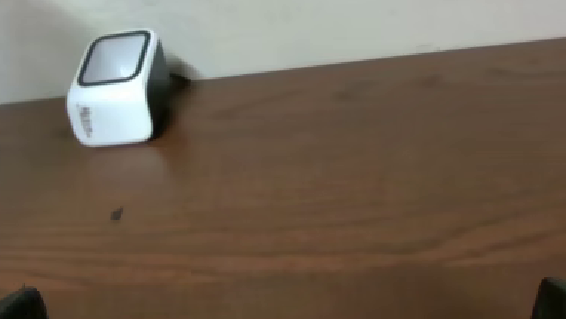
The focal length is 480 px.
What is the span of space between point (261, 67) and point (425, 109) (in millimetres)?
227

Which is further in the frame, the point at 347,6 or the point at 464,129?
the point at 347,6

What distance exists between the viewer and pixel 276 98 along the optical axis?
54.8cm

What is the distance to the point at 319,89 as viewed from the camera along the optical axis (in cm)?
55.3

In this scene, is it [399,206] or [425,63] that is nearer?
[399,206]

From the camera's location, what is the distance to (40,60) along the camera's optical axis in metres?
0.630

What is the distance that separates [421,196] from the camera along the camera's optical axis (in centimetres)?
36.9

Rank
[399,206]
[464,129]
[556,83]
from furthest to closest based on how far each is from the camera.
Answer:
[556,83]
[464,129]
[399,206]

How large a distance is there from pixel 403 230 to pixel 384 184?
5.6 centimetres

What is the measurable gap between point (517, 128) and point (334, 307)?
249mm

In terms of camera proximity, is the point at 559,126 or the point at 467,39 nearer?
the point at 559,126

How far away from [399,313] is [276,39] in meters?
0.398

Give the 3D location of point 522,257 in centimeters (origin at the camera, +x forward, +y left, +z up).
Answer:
(30.4, -15.2, -6.2)

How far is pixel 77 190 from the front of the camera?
0.451 metres

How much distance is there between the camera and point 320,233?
35.2 cm

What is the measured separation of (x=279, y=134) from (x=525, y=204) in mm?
232

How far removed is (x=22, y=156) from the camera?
1.731 feet

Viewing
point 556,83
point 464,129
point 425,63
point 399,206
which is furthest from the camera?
point 425,63

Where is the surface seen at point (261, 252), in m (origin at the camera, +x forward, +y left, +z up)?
(0.345, 0.015, -0.067)

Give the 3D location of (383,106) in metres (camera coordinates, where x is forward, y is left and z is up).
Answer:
(0.496, -0.103, 0.055)

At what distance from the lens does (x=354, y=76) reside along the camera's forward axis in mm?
564

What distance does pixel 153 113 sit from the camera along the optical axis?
505 mm

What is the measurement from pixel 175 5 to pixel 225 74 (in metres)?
0.106
